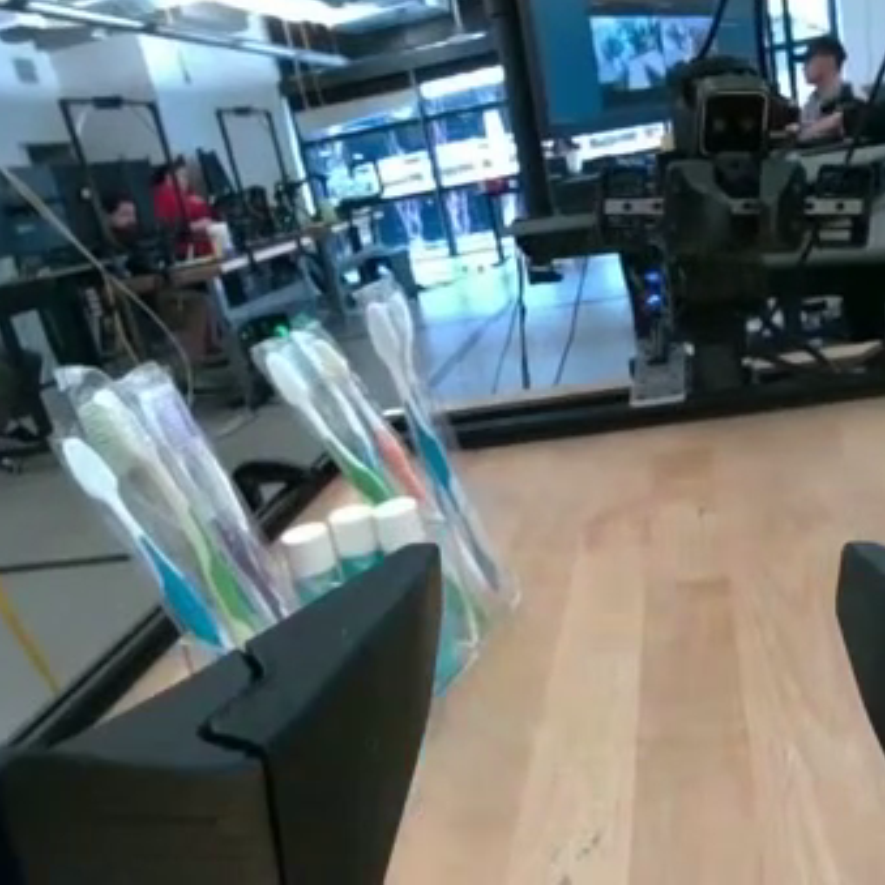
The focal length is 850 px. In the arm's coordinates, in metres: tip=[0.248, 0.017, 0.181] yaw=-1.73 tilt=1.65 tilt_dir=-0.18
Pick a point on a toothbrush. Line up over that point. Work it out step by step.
Toothbrush: pixel (176, 583)
Going straight down, the gripper lands: below the picture
Gap right in the picture ~ -0.180 m
Gap up in the picture ~ 0.207 m
Picture right, in the arm's axes = (cos(yaw), sin(yaw)) = (cos(-1.73), sin(-1.73)) = (-0.159, -0.987)
Picture up, in the arm's axes = (-sin(yaw), cos(yaw)) = (0.987, -0.159)
Move = gap right * picture right + gap up * picture up = -0.180 * (-0.159, -0.987) + 0.207 * (0.987, -0.159) = (0.233, 0.145) m
New position = tip + move = (0.248, 0.017) + (0.233, 0.145) = (0.481, 0.162) m
Distance to move = sqrt(0.233**2 + 0.145**2) = 0.274 m
Lined up before the move (within 0.02 m)? 0.274 >= 0.02, so no
